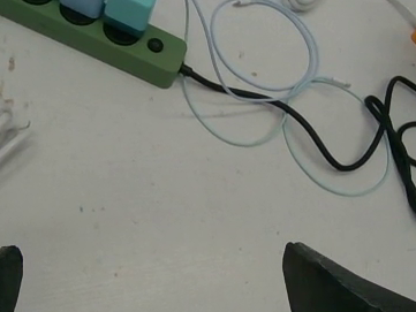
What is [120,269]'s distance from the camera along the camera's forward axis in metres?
0.368

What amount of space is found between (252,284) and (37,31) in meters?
0.315

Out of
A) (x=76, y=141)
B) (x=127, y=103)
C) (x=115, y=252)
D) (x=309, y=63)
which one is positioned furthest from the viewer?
(x=309, y=63)

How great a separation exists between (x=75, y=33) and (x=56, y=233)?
19.0 cm

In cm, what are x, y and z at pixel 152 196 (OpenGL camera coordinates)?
(-5.1, -3.7, -40.5)

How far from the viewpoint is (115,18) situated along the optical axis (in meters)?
0.418

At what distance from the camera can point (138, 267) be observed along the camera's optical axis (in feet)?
1.227

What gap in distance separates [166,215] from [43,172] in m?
0.115

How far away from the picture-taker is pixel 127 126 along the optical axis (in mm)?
425

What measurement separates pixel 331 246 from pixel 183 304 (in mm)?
167

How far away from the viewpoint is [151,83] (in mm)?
454

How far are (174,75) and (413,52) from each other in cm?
36.4

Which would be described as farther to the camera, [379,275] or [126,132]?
[379,275]

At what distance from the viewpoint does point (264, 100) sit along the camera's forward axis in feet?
1.571

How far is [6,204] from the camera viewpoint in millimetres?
355

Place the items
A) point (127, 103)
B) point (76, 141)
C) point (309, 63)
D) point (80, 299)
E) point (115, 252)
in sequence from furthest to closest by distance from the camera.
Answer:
point (309, 63)
point (127, 103)
point (76, 141)
point (115, 252)
point (80, 299)

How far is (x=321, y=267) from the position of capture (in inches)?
4.59

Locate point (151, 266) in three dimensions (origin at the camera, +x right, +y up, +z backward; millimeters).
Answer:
(-49, -95, -378)

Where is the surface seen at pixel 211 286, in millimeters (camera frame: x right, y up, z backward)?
(3, -114, -391)

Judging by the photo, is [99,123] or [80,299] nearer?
[80,299]

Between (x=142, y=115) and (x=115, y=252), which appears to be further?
(x=142, y=115)

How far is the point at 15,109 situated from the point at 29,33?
8.6cm

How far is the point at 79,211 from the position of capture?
0.375m
